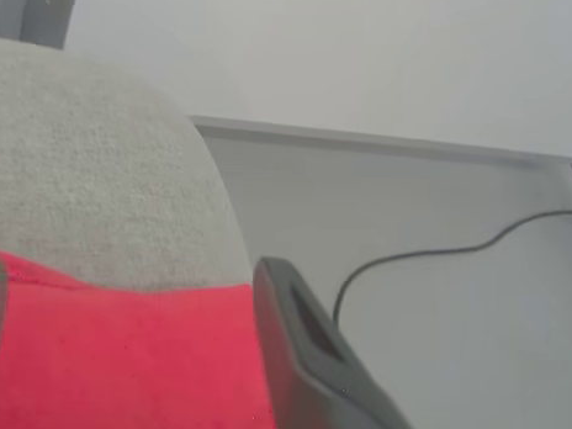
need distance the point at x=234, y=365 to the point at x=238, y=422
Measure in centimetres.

Somewhere around 2.1 centimetres.

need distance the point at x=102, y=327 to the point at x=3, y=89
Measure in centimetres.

Somewhere around 17.2 centimetres.

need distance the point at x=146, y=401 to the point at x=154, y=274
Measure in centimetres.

Somewhere around 8.8 centimetres.

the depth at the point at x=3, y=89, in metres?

I'd say 0.314 metres.

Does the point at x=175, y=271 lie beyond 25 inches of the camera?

no

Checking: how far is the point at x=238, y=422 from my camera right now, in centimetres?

Depth: 23.4 centimetres.

